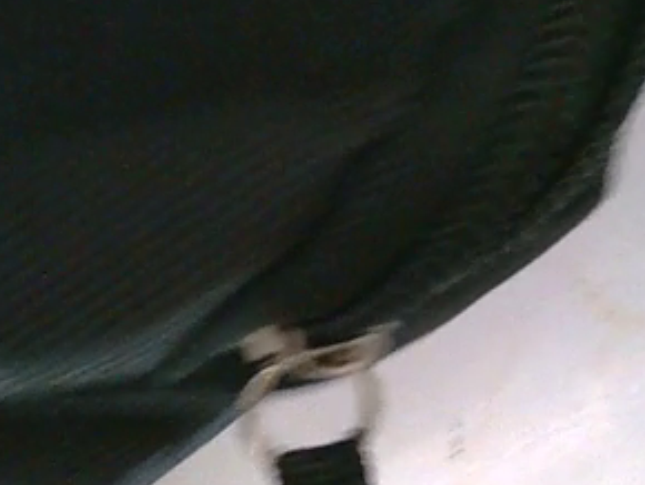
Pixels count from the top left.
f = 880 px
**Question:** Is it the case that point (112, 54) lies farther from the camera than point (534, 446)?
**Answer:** no

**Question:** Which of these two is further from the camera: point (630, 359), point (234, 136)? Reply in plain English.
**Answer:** Point (630, 359), I'd say.

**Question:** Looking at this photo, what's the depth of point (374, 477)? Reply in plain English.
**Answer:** Depth: 6.5 inches.

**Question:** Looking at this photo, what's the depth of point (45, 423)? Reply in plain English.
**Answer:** Close to 5.4 inches.

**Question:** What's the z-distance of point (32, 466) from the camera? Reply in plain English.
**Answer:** 5.5 inches or so.

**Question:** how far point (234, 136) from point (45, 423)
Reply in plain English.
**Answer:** Around 2.2 inches, point to point.

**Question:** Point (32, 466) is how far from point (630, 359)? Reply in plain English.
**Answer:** 4.6 inches

